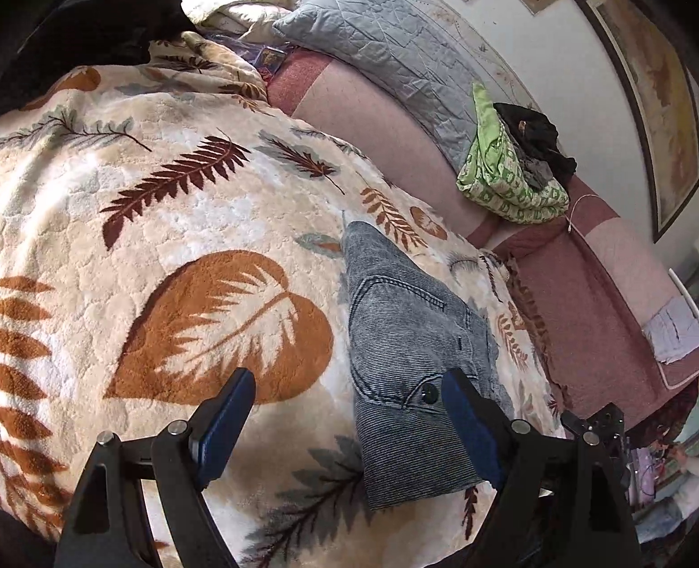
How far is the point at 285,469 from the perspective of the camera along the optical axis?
118 millimetres

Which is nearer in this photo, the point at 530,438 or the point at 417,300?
the point at 530,438

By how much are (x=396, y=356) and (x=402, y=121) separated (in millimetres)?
623

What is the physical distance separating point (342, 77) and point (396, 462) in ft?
2.28

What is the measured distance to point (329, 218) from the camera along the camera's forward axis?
0.32 m

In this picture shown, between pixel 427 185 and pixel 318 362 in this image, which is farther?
pixel 427 185

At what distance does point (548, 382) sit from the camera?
0.54m

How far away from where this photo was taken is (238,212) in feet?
0.73

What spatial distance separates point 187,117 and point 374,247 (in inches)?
10.86

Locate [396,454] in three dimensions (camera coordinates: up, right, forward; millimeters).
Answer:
(-95, 27, 131)

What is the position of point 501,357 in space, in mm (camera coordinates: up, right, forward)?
(-125, 267, 415)

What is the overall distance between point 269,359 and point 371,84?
657 millimetres

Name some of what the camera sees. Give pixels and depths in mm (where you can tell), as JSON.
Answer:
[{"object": "grey pillow", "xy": [392, 51]}, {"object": "pants", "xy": [406, 348], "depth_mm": 177}, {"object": "leaf-patterned blanket", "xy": [168, 213], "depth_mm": 167}]

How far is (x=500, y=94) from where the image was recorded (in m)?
0.71

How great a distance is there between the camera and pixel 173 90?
24.1 centimetres

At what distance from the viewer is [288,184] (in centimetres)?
30.1

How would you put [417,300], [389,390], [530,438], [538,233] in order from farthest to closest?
[538,233] > [417,300] > [389,390] > [530,438]

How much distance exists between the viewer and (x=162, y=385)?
0.341ft
